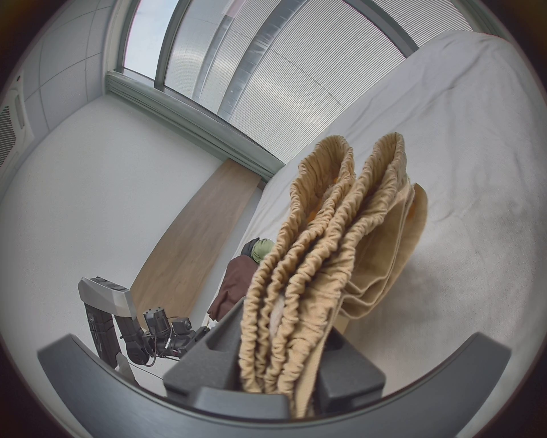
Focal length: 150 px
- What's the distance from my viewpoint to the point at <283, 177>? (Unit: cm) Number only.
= 106.3
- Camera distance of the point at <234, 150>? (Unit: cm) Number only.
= 126.8
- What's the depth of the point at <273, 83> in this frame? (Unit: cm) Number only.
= 86.4
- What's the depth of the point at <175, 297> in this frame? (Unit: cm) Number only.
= 71.7
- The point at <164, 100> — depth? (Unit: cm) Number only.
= 92.9
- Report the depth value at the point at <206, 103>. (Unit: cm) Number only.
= 111.2
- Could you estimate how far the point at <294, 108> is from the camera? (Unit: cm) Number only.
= 97.6
